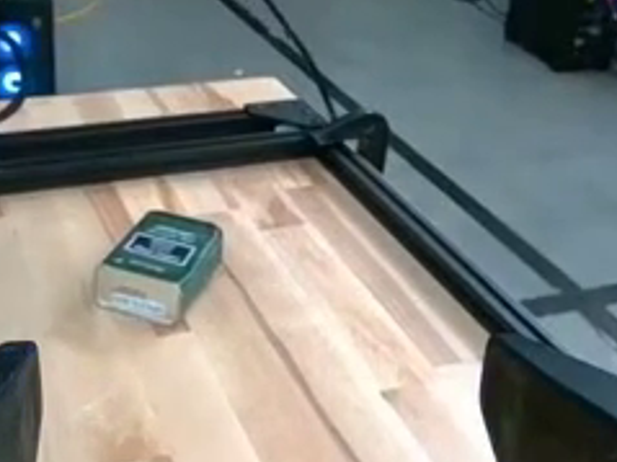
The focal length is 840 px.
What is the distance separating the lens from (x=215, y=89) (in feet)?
2.790

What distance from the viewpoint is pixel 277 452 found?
1.471 feet

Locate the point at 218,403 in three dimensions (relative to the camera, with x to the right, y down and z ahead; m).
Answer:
(-0.052, 0.098, 0.473)

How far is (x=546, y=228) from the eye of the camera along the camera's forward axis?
248.9cm

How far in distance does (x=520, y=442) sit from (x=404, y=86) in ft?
10.749

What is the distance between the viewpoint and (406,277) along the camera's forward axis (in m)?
0.605

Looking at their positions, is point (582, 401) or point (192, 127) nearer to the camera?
point (582, 401)

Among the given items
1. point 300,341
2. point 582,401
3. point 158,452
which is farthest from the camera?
point 300,341

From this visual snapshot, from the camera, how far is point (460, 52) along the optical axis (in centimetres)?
373.3

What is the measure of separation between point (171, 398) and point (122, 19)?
11.368 ft

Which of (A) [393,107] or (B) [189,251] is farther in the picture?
(A) [393,107]

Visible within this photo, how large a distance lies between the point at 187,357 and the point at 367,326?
12.2 cm

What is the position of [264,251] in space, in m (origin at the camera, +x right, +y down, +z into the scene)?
(-0.034, 0.015, 0.614)

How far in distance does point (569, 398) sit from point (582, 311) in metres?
2.153

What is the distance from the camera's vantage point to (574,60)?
11.819ft

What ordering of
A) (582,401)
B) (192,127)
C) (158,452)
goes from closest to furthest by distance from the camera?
(582,401) < (158,452) < (192,127)

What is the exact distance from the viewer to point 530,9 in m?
3.705

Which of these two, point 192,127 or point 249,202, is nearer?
point 249,202

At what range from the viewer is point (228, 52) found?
135.55 inches

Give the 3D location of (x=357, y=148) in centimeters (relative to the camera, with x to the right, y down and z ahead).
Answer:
(4.0, -7.2, 74.7)

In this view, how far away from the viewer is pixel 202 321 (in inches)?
21.11

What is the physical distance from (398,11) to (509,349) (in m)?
4.191

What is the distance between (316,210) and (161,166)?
135 millimetres
